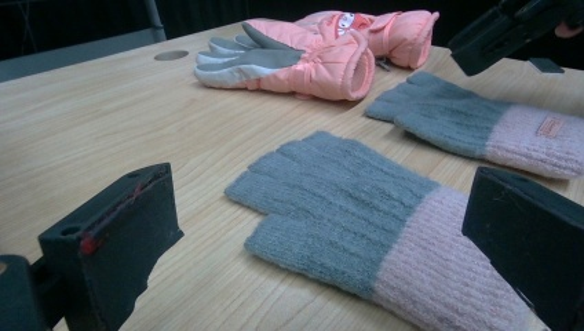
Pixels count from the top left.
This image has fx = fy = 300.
hey which is further back, point 347,152 or point 313,258
point 347,152

Locate a ribbed pink cuff with one point.
440,275

Camera-to-point 212,124 range, in millimetres? Leave out the unit.
268

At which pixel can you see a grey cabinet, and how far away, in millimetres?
grey cabinet not found

